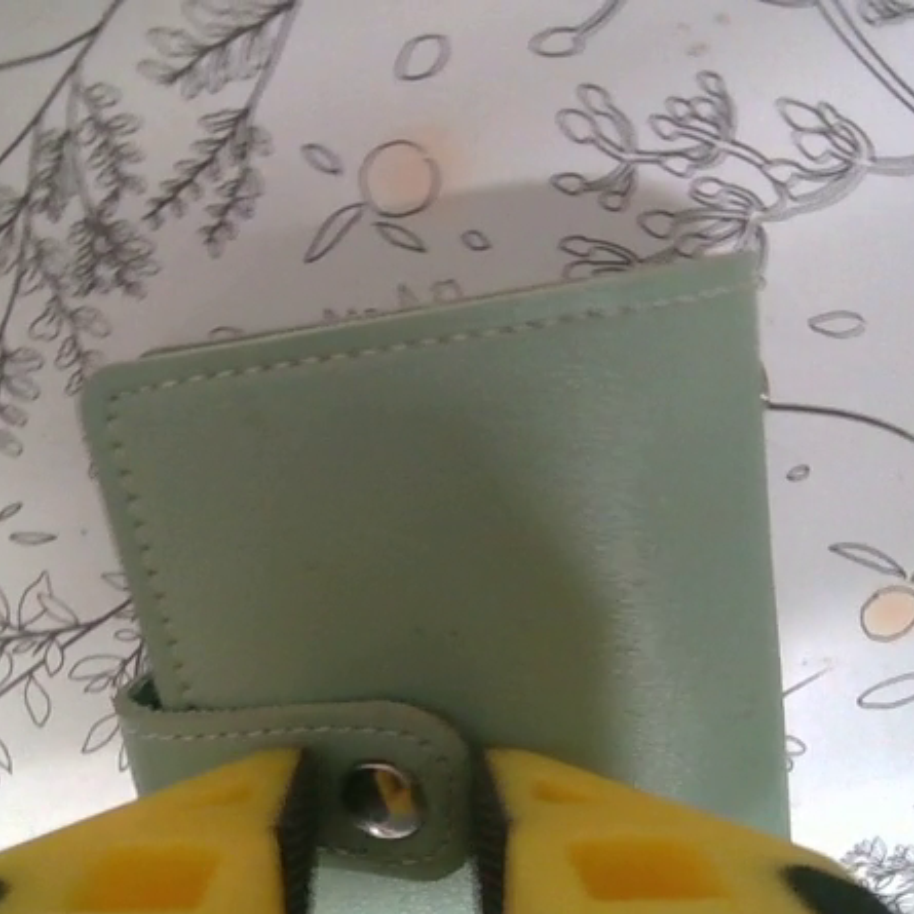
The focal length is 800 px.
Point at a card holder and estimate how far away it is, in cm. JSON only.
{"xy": [417, 539], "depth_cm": 8.3}
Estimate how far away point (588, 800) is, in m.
0.076
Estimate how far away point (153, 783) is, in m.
0.093
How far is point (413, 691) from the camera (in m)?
0.087
